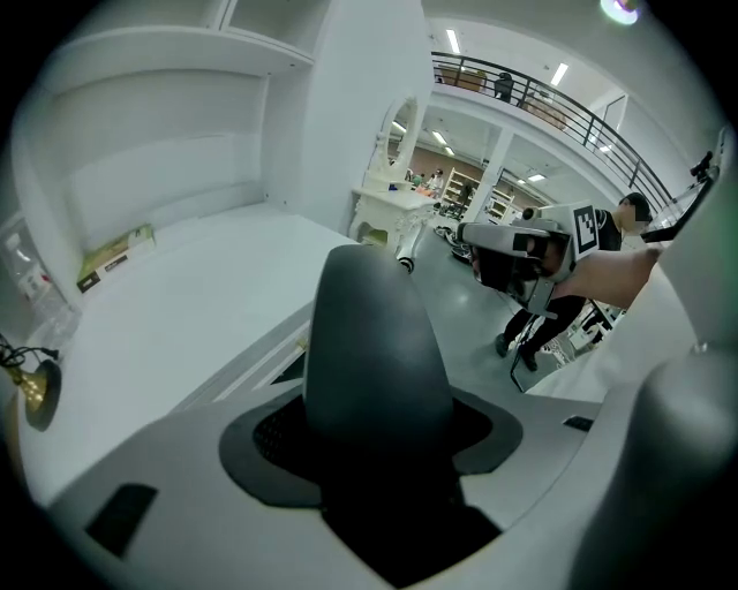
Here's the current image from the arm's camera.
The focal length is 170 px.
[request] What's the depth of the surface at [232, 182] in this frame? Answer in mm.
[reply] Approximately 475mm
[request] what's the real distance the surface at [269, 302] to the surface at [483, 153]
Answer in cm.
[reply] Approximately 615.0cm
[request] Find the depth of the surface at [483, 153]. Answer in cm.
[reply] Approximately 356.8cm
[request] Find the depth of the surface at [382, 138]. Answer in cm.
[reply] Approximately 97.8cm
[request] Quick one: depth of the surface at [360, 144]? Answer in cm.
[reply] Approximately 89.4cm
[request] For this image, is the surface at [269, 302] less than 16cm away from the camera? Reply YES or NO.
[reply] NO
